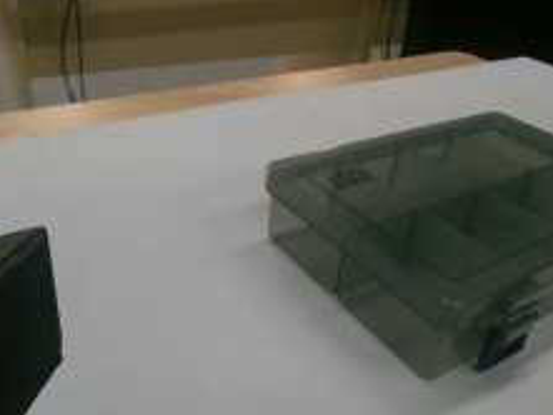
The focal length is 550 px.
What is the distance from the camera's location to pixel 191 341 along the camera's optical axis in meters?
0.239

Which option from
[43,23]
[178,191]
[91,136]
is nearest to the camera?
[178,191]

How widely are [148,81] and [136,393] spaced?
66.08 inches

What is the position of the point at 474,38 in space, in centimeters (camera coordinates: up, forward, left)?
(44.8, 147.6, -52.6)

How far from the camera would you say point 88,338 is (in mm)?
235

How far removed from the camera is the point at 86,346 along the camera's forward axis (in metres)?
0.231

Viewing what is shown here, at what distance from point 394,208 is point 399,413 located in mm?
99

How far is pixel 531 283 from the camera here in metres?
0.229

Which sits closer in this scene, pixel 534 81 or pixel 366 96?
pixel 366 96

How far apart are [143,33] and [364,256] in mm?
1521

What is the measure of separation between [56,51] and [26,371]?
160.3cm

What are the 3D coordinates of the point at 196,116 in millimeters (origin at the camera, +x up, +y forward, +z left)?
(76, 457, 67)

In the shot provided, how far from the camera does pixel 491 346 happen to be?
22.5 cm

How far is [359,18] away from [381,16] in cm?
8.3

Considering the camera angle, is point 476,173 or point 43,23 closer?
point 476,173

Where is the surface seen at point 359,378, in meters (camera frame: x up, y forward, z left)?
(-0.073, 0.228, -0.035)

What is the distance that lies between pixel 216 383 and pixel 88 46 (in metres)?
1.506

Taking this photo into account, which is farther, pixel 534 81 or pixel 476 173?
pixel 534 81

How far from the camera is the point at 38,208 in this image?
1.050 ft

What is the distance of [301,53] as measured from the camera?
1.911 m

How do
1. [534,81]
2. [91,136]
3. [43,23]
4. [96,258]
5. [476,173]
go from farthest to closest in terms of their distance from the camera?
[43,23], [534,81], [91,136], [476,173], [96,258]

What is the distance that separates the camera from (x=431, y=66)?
0.705 meters

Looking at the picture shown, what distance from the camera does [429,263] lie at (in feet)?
0.757
